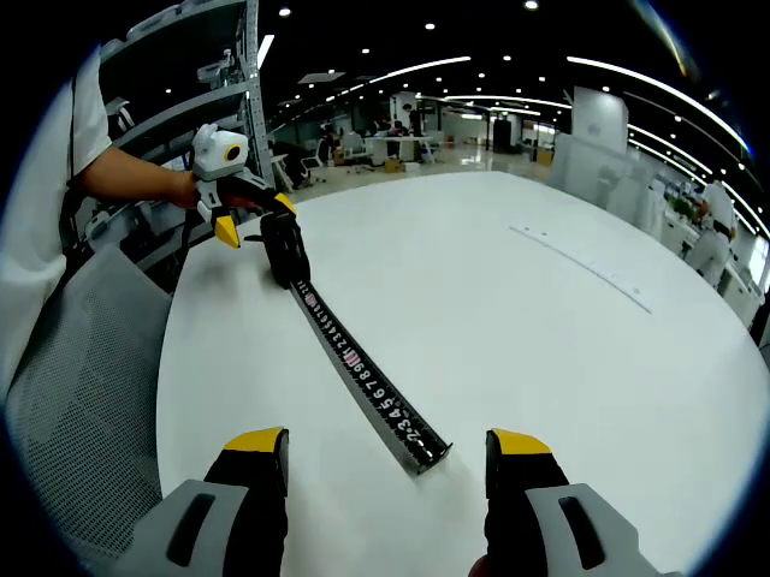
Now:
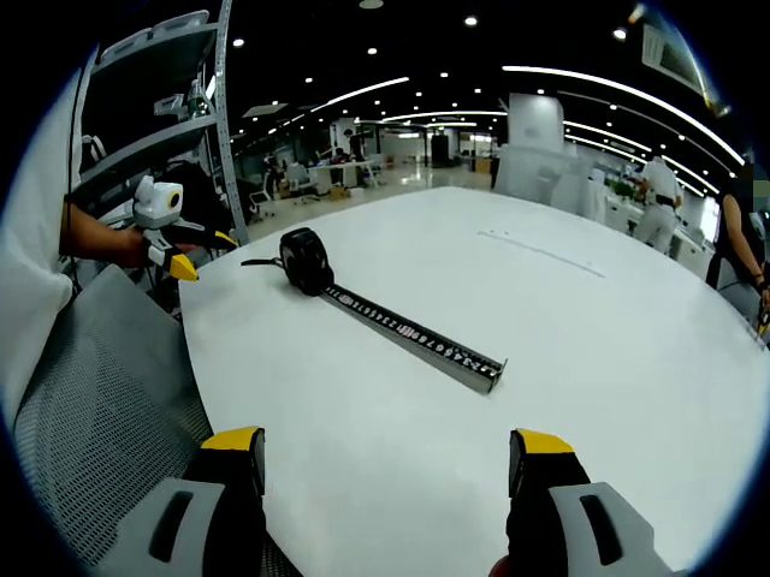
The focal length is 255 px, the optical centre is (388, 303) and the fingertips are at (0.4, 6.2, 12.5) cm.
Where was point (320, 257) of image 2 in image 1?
[291, 246]
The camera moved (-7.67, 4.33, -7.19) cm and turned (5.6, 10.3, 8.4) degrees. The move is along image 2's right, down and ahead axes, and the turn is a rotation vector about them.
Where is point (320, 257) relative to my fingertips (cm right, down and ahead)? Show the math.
Match in image 1: (291, 246)
Lens distortion: small
Without the rotation = (291, 246) rotated by (-5.6, -10.3, -8.4) degrees = (230, 287)
Disparity in x = 230 − 320 = -90 px
Pixels from centre = 230 − 388 = -158 px
Depth = (focal length × move right − pixels from centre × move ahead) ÷ disparity = (255 × (-7.67) − (-158) × (-7.19)) ÷ (-90) = (-1955.85 − 1136.02) ÷ (-90) = -3091.87 ÷ (-90) = 34.4 cm
Right of the camera ≈ -9.5 cm
Down from the camera ≈ -6.4 cm
Offset = (right, down, depth) − fingertips = (-9.5, -6.4, 34.4) − (0.4, 6.2, 12.5) = (-9.9, -12.6, 21.9) cm
Would the fingertips close on that exact spot? no
